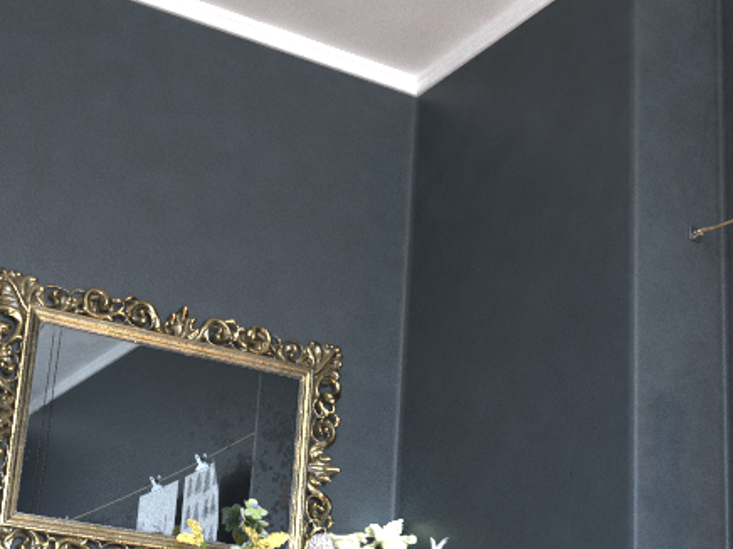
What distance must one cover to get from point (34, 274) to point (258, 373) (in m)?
0.69

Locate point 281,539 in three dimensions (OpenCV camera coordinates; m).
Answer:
(-0.23, 0.73, 4.05)

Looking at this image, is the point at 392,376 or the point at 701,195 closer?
the point at 701,195

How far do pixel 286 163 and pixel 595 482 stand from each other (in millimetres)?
1515

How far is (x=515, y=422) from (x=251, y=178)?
44.7 inches

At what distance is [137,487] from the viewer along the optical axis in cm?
402

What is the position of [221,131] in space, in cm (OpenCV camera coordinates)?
(-43, -42, 450)

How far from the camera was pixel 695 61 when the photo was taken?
4020 millimetres

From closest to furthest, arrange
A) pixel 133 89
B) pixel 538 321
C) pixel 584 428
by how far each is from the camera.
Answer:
pixel 584 428, pixel 538 321, pixel 133 89

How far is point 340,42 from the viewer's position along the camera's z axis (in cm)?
473

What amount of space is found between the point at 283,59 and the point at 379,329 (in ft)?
2.93

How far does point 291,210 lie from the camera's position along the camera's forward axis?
4.55m

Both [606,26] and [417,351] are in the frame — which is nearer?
[606,26]

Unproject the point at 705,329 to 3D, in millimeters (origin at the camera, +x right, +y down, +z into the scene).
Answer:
(862, 141, 3759)

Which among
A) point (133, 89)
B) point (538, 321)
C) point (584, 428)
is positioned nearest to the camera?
point (584, 428)

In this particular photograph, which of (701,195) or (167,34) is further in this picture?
(167,34)

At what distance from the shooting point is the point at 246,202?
4.48m

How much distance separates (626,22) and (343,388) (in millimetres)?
1353

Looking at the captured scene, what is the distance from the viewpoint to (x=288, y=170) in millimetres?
4585

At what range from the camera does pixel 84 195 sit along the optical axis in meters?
4.21

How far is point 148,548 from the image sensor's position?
13.0 feet

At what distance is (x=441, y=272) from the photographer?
4.52 m

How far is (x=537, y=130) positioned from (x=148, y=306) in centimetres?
120
